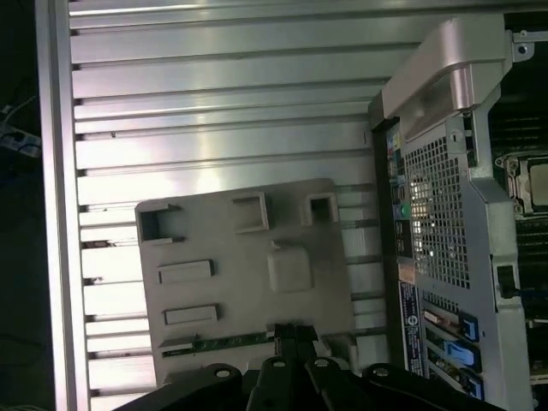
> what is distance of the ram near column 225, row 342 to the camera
Looks like 35.5 centimeters.
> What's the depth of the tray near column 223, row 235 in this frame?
Estimated at 36.2 centimeters.
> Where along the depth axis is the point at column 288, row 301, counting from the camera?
Its depth is about 36.2 centimeters.
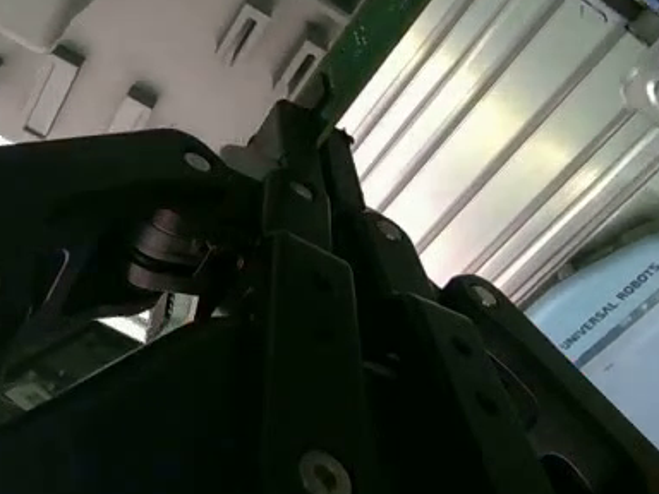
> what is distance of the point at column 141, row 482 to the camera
Looks like 6.5 centimeters.
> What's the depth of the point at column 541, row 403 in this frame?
Estimated at 11.3 centimeters.
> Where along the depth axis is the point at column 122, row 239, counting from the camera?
Its depth is about 10.8 centimeters.
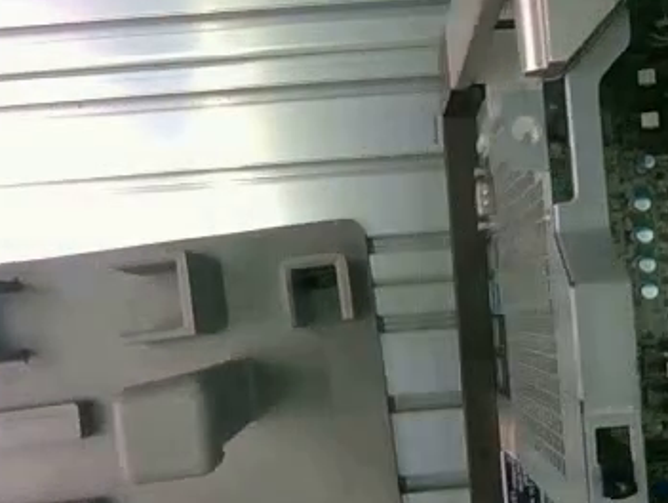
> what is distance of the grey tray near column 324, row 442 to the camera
Looks like 36.3 centimeters.
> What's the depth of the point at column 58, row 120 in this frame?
Estimated at 39.0 centimeters.
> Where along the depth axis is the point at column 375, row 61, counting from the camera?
Its depth is about 38.3 centimeters.
